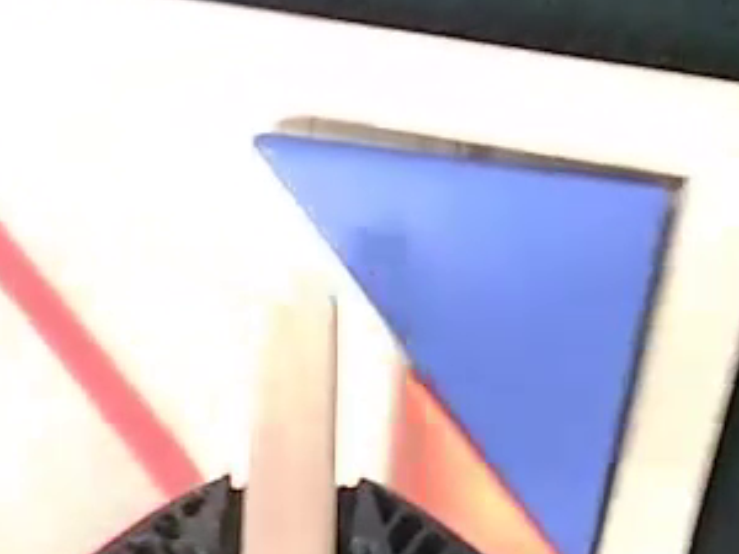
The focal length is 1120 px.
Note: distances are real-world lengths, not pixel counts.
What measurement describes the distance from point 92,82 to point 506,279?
5.5 centimetres

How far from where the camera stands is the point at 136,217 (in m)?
0.140

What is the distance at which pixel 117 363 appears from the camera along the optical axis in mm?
144

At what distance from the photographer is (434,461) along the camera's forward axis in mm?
139

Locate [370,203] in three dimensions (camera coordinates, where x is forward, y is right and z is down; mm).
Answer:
(133, 0, -9)

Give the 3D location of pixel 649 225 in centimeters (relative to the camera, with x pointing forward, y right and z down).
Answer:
(12.8, 3.2, -0.6)

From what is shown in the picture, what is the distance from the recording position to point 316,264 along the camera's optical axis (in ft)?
0.450

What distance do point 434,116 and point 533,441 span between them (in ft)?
0.133

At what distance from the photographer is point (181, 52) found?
13.4cm

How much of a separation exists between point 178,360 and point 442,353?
35 millimetres

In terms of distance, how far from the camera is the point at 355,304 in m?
0.137

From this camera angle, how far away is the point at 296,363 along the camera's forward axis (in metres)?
0.121

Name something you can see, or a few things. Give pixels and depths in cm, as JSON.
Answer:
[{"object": "dark blue triangle", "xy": [501, 286], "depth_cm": 13.2}, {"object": "tray", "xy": [247, 40], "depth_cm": 13.3}]

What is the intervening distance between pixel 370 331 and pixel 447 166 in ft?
0.075

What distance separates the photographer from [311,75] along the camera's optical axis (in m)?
0.133
